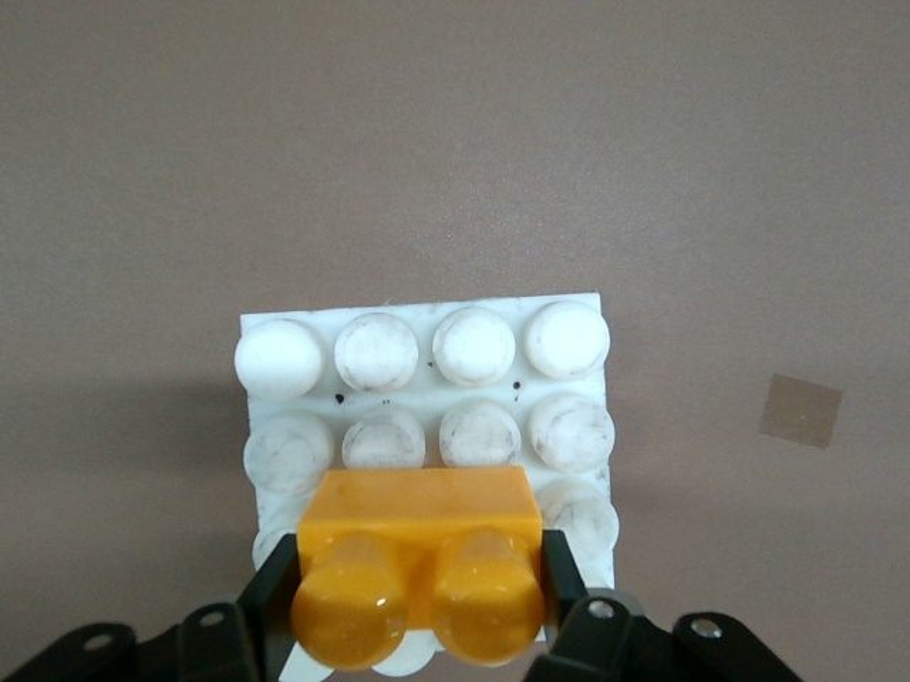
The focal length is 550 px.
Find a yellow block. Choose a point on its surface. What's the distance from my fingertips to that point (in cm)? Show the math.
Where the fingertips would meet: pixel (424, 555), depth ~ 16.4 cm
Yellow block: pixel (405, 547), depth ~ 13.7 cm
Ahead = object depth - fingertip depth = 13.7 - 16.4 = -2.7 cm
Right of the fingertips ~ -0.3 cm
Down from the fingertips ~ -1.2 cm
Distance = sqrt(ahead**2 + right**2 + down**2) = sqrt((-2.7)**2 + (-0.3)**2 + (-1.2)**2) = 3.0 cm
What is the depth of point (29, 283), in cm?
19.0
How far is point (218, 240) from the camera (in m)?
0.192
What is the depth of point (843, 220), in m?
0.204
